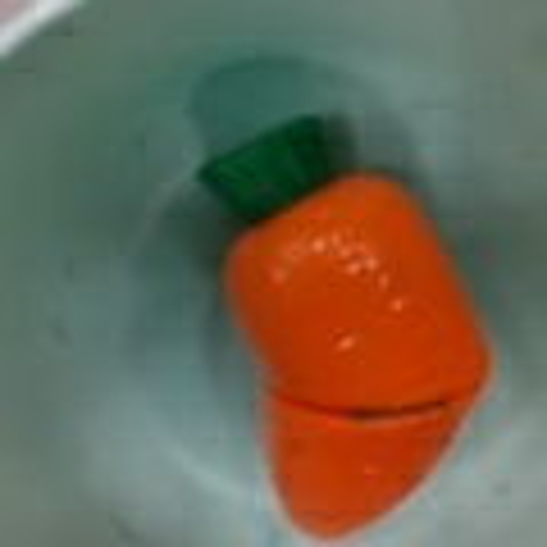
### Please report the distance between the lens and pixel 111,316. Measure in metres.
0.131

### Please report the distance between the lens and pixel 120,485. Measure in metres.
0.136

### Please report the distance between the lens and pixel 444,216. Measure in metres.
0.129

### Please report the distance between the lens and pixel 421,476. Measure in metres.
0.115

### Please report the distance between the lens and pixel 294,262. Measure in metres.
0.103

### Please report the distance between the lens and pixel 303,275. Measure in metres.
0.102

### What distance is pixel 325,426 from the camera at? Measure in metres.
0.106

